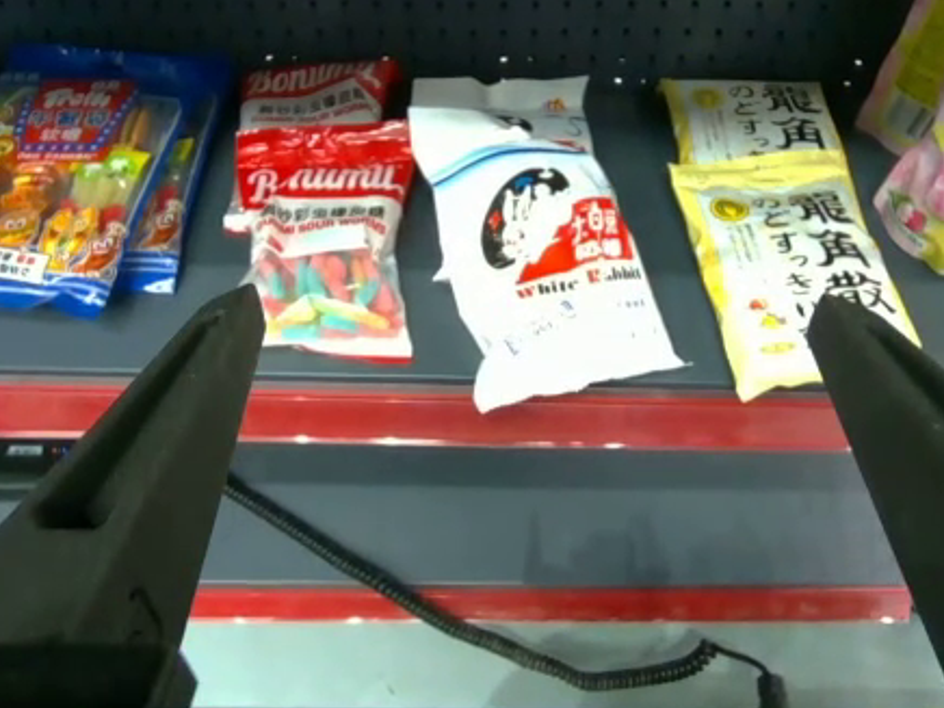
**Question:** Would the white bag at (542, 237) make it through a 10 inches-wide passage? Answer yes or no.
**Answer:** Yes

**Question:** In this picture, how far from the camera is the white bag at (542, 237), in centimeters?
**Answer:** 45.0 centimeters

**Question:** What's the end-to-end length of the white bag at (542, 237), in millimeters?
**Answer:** 178 millimeters

